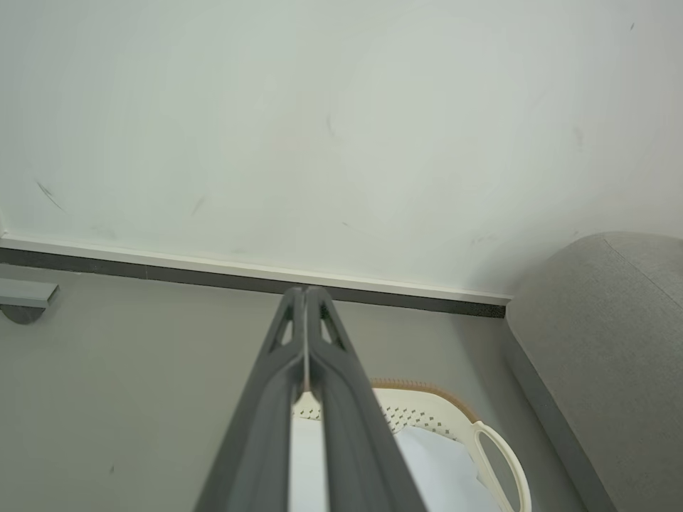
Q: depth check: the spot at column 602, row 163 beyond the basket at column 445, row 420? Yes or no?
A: yes
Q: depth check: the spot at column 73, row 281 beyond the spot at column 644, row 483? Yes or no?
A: yes
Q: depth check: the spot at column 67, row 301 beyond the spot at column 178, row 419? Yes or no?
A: yes
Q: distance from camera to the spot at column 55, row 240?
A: ~24.1 inches
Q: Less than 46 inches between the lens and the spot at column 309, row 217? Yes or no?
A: yes
